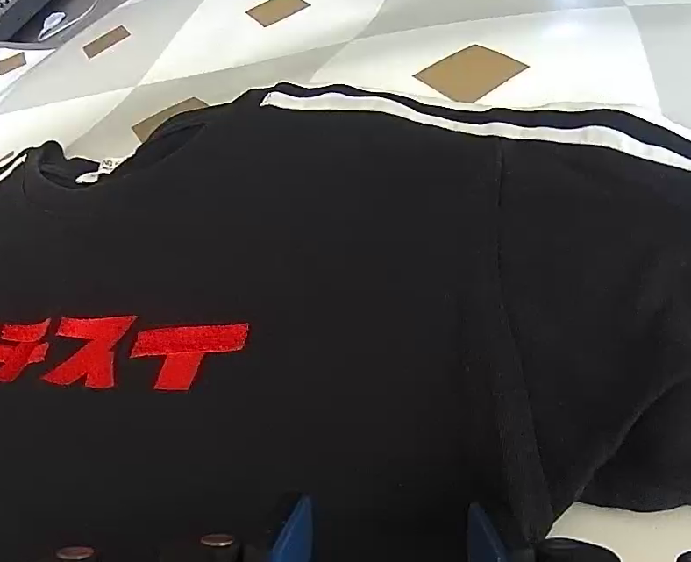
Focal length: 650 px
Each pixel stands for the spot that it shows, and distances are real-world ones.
Report the point-to-point distance between point (198, 45) and point (562, 157). Tell me briefly.
Answer:
Best guess: 348 millimeters.
Tell me how far into the scene point (350, 39) sits, measured from the camera. Tell me briefly.
Answer:
Around 431 millimeters.
Of point (546, 14) and point (562, 157), which is a longer way from the camera? Answer in a sentence.
Answer:
Point (546, 14) is further.
